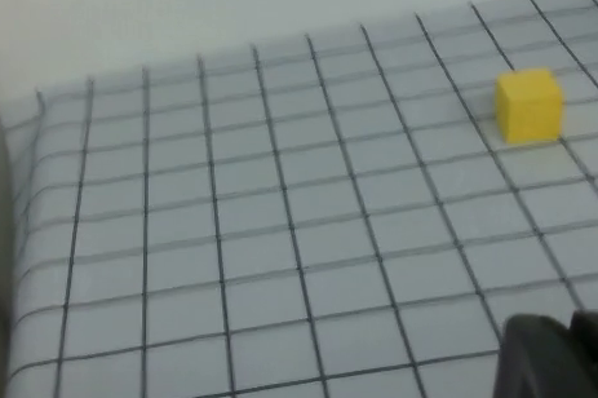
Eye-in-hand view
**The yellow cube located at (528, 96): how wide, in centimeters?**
4.7 centimeters

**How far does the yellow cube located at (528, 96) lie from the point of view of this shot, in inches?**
22.7 inches

